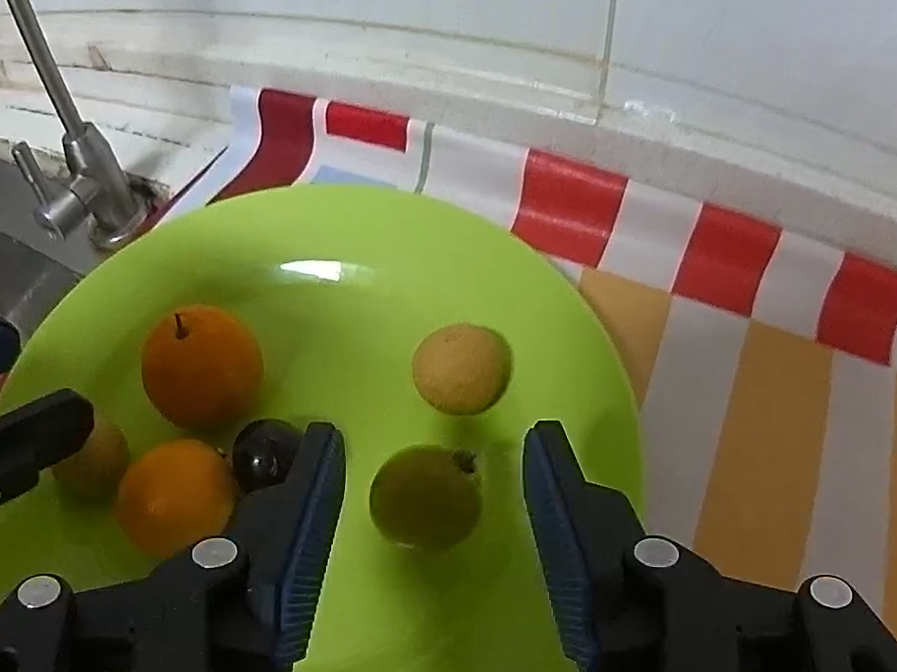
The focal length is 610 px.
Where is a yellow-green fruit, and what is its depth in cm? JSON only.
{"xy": [426, 489], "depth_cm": 14.6}
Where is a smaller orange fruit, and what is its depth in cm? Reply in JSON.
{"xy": [176, 498], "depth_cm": 14.6}
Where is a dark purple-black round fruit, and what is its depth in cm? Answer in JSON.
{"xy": [263, 449], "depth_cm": 15.9}
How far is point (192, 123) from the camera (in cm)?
31.8
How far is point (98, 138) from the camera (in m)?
0.254
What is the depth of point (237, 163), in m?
0.289
